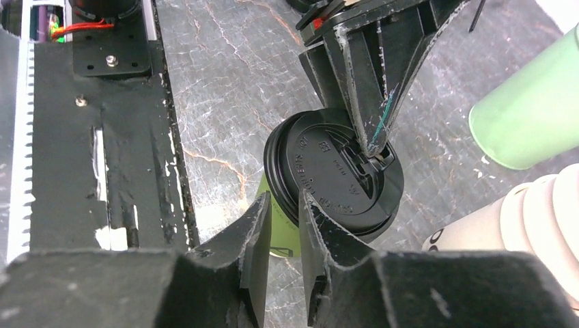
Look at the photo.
The cup seen at 524,119 or the black lid seen at 354,184: which one is nearer the fingertips?
Answer:
The black lid
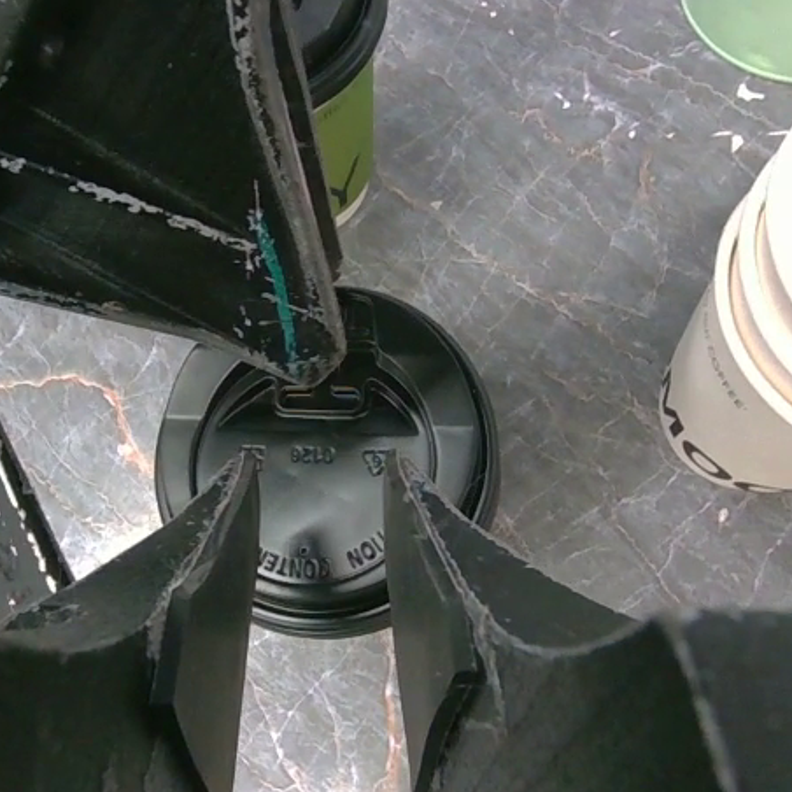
The white cup seen at 742,437 or the black lid seen at 400,402: which one is nearer the fingertips?
Answer:
The black lid
